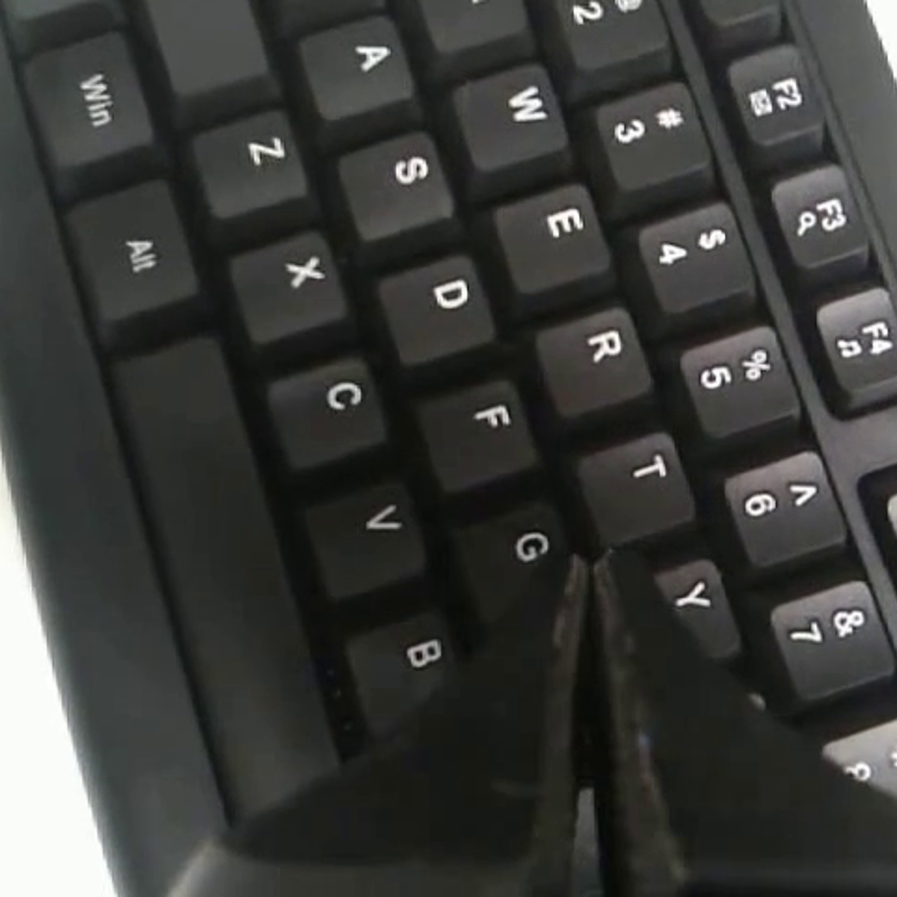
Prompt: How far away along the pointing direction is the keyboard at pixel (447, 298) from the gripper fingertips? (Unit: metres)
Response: About 0.029 m

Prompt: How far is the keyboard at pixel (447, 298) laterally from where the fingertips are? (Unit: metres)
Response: Left 0.020 m

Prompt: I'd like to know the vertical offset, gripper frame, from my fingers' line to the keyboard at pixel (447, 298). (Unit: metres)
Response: Up 0.043 m

